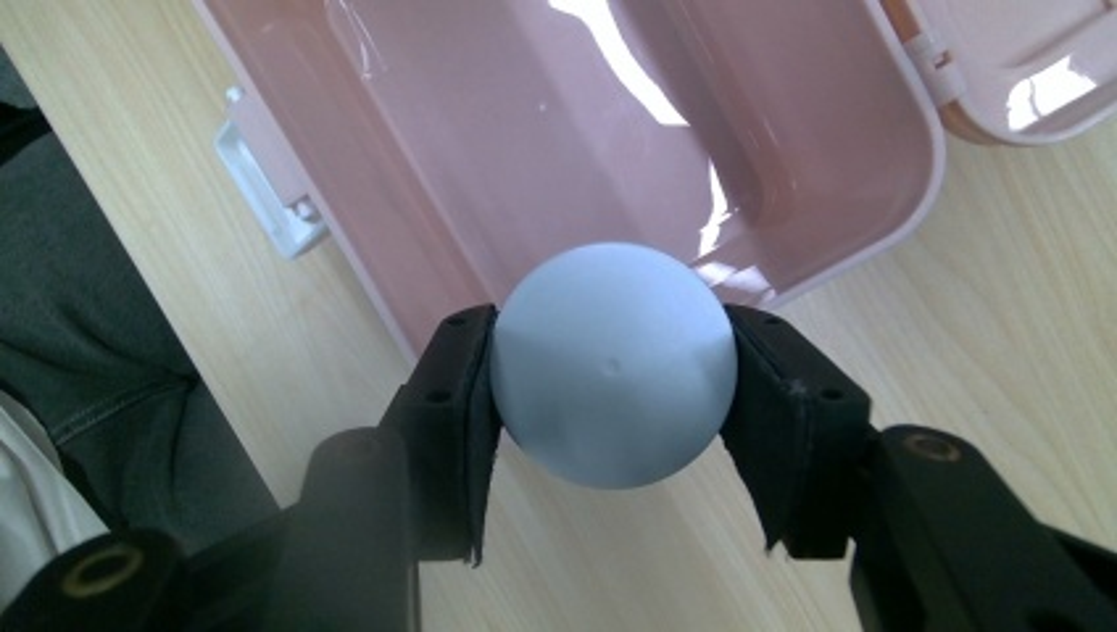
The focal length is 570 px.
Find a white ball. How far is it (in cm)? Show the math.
Pixel: (615, 348)
Endpoints: (495, 352), (733, 379)
Span in pixels = sqrt((733 - 495)**2 + (379 - 352)**2) = 240 px
Actual span ~ 3.8 cm
Distance = focal length * actual span / span in pixels = 570 * 3.8 / 240 = 9.0 cm
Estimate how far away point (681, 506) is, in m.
0.302
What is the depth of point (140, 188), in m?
0.289
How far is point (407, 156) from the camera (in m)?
0.281
